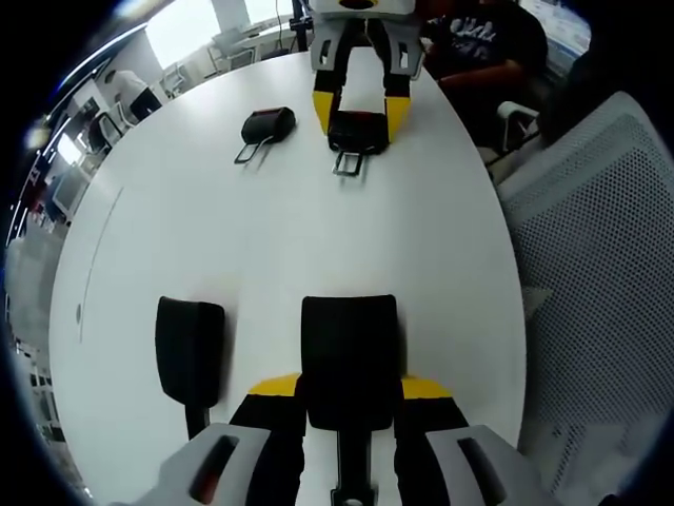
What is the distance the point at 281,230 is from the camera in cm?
15.7

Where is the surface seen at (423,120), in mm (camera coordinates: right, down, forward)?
(84, -160, 194)

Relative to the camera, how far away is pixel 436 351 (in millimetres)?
122

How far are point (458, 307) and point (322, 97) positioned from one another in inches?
7.98

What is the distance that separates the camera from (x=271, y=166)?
18.3 centimetres

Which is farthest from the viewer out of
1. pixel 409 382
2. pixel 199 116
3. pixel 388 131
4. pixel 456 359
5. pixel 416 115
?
pixel 199 116

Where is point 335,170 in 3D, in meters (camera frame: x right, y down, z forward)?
(-0.009, -0.079, 0.170)

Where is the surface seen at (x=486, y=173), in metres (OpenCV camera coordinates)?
(0.130, -0.088, 0.166)

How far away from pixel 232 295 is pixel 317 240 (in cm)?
7.3

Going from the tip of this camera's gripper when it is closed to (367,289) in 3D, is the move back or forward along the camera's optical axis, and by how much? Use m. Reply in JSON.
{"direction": "forward", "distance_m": 0.023}

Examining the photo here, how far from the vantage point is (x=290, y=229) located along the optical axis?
6.19 inches

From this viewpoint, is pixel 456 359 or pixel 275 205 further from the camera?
pixel 275 205

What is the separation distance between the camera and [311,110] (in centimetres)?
21.3

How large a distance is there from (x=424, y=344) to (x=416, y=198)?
105 millimetres

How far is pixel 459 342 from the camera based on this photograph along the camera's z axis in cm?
12.2

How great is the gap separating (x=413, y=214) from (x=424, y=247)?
27 millimetres

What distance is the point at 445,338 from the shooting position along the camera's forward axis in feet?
0.407

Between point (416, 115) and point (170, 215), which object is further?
point (416, 115)

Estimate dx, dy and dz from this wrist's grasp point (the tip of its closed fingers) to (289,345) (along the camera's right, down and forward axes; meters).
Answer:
(-0.039, -0.010, 0.014)

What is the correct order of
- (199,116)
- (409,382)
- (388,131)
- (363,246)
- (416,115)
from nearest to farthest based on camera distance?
(409,382)
(363,246)
(388,131)
(416,115)
(199,116)

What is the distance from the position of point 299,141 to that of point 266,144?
0.036m

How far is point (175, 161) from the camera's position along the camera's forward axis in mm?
213

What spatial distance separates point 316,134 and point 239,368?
216 mm

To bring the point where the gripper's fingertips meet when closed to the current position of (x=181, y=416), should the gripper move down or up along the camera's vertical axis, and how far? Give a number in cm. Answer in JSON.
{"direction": "down", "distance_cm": 6.2}

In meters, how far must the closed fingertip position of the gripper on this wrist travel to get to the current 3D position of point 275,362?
0.050

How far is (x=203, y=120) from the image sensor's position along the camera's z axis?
24.5cm

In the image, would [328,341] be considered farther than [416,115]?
No
